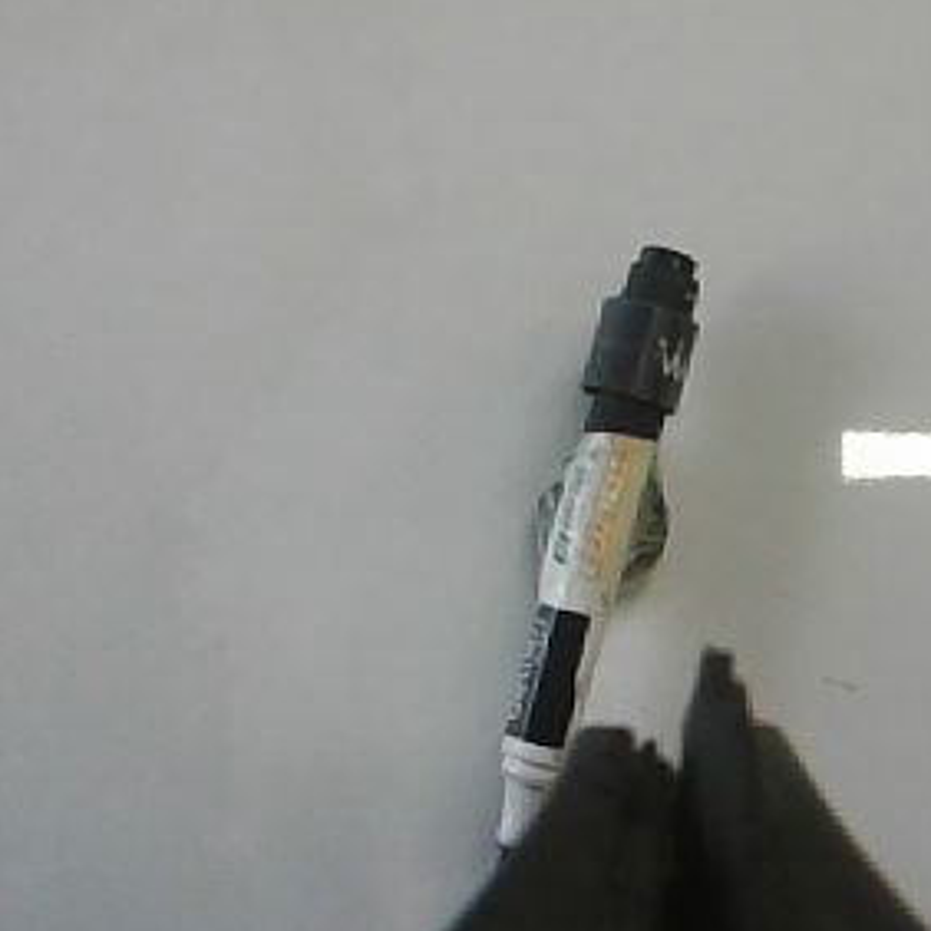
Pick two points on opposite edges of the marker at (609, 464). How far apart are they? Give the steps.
True size ≈ 13.1 cm
Edge pixels: (501, 842), (670, 252)
Size in pixels = √((670 − 501)² + (842 − 252)²) = 614 px
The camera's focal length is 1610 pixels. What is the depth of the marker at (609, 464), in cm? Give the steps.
Depth = focal length × true size / size in pixels = 1610 × 13.1 / 614 = 34.4 cm
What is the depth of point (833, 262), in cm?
37.3
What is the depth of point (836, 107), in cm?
37.7
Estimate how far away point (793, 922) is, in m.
0.089
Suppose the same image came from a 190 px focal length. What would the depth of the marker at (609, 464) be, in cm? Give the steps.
Depth = focal length × true size / size in pixels = 190 × 13.1 / 614 = 4.1 cm
